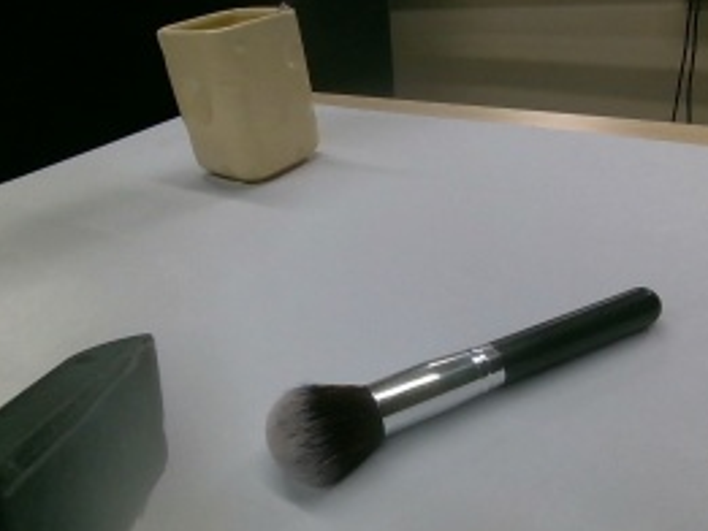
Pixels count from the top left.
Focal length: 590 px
Question: Could you tell me the width of the silver ferrule? No need to be exact.
Answer: 0.02 meters

